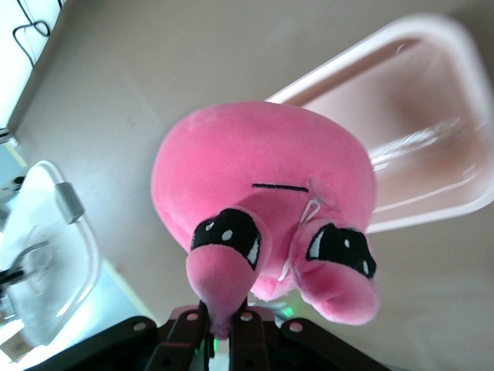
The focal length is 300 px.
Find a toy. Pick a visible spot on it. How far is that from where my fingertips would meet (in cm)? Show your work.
Where the fingertips would meet: at (229, 295), depth ≈ 16.4 cm
Toy: at (263, 187), depth ≈ 17.3 cm
Forward = object depth − fingertip depth = 17.3 − 16.4 = 0.9 cm
Right of the fingertips ≈ 1.9 cm
Down from the fingertips ≈ -5.9 cm
Distance = √(forward² + right² + down²) = √(0.9² + 1.9² + (-5.9)²) = 6.3 cm
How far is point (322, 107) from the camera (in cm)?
52.0
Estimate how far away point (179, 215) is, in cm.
19.2
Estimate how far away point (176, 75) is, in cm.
64.3
